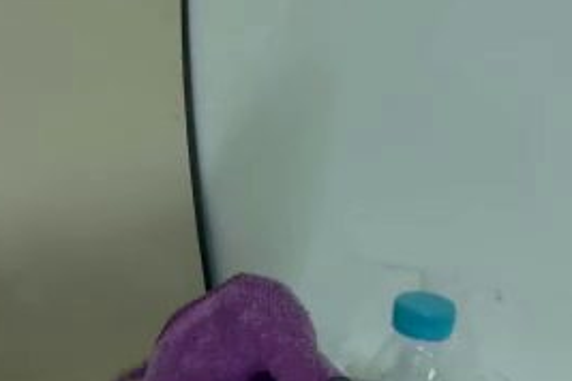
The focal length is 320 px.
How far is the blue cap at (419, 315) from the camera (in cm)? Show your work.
Actual size ≈ 3.0 cm
Edge pixels: (392, 312), (454, 319)
Apparent size = √((454 - 392)² + (319 - 312)²) = 62 px
Distance from the camera = focal length · actual size / apparent size = 320 · 3.0 / 62 = 15.5 cm
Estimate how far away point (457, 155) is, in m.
0.317
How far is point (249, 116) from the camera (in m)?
0.516
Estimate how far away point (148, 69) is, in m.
0.560
